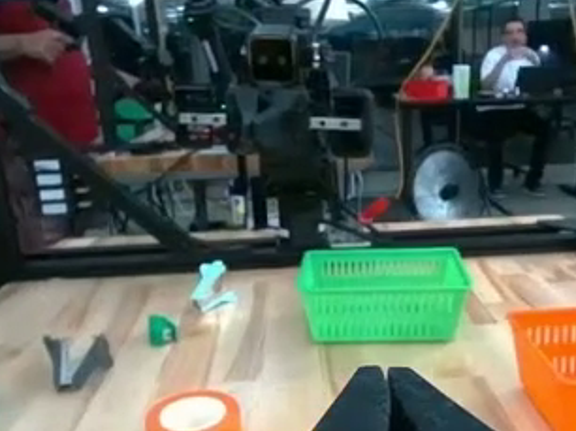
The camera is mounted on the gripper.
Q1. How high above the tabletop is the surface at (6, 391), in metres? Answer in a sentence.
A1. It's 0.000 m up.

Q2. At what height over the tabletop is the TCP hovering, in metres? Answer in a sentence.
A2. The drop is 0.188 m.

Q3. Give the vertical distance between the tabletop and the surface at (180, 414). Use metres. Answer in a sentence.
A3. Its height is 0.021 m.

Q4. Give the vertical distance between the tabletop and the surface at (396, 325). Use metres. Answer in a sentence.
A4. It's 0.015 m up.

